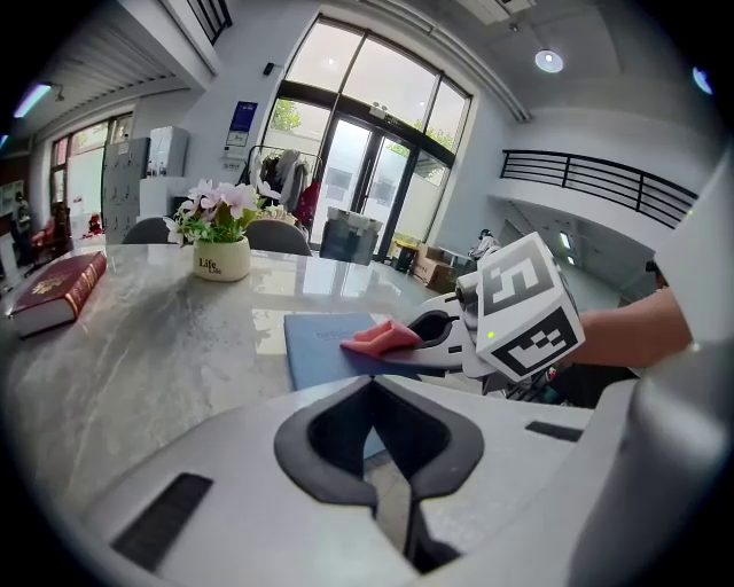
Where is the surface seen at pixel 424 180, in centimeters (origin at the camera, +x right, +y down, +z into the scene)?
(117.8, -229.4, 314.0)

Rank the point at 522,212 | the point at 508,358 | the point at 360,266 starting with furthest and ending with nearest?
the point at 522,212 > the point at 360,266 > the point at 508,358

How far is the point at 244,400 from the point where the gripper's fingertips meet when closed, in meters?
0.14

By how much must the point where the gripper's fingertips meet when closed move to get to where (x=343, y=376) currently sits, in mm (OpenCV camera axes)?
(-36, 46, 78)

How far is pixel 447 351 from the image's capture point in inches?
5.76

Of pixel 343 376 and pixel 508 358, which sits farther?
pixel 343 376

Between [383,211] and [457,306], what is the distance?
340.4 cm

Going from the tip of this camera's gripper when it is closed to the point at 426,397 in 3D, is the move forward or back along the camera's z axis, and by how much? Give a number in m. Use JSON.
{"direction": "back", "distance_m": 0.035}

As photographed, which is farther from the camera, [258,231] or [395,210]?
[395,210]

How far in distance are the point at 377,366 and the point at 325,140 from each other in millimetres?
3372

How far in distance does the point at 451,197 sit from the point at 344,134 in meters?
2.38

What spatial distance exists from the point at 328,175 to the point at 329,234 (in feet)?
4.36

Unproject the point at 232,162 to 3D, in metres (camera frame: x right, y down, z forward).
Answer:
(-1.950, -1.858, 1.757)

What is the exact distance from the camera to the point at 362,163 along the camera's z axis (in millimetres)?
2649

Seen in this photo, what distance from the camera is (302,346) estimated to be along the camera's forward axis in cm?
21.0

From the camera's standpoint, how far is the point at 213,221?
240 millimetres

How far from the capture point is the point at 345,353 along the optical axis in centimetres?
22.1

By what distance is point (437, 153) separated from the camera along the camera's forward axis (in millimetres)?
2867

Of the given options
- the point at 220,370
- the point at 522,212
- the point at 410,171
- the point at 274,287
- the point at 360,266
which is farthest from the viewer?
the point at 522,212

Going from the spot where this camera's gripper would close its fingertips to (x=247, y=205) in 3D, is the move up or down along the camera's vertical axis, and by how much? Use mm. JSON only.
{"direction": "up", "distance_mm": 200}

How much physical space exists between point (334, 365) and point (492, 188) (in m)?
5.10

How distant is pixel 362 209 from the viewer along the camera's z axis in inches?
118.52

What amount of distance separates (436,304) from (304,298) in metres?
0.24

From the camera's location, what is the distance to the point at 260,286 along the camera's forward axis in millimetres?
318

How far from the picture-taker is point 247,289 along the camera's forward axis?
0.962ft

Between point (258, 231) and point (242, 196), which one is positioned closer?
point (242, 196)

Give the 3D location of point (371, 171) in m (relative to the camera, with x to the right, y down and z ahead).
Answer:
(0.054, -2.154, 2.750)
